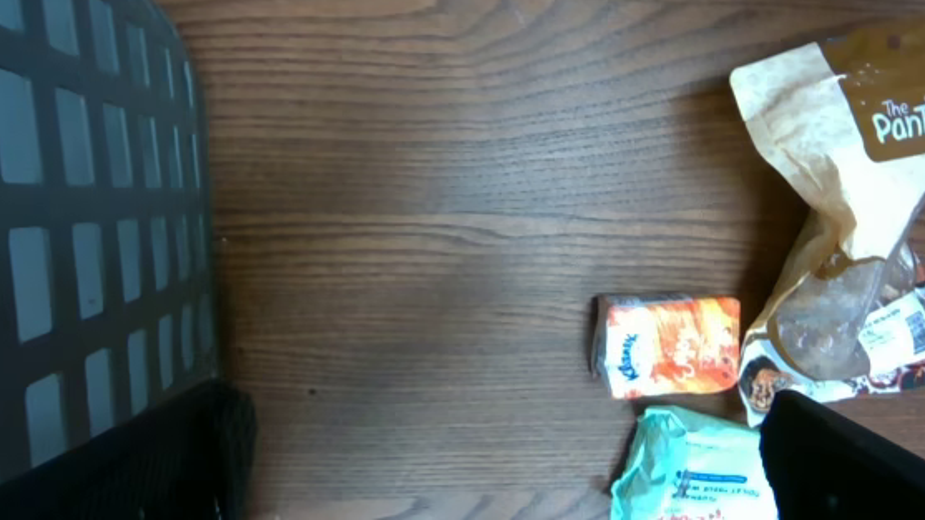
The planar move that aligns the end effector with the snack bag located at (864, 105) is 17 centimetres right and 1 centimetre up.
Ignoring sideways offset, the snack bag located at (864, 105) is ahead of the fingertips along the gripper's pointing direction by 18 centimetres.
In the photo, the white barcode label located at (897, 338) is found to the right of the gripper.
The white barcode label located at (897, 338) sits 30 centimetres from the camera.
